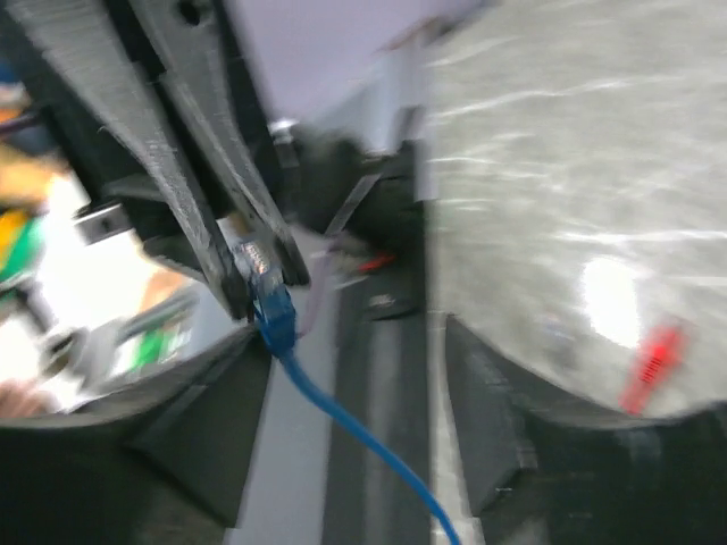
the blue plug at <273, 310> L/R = left
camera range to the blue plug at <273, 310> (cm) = 11
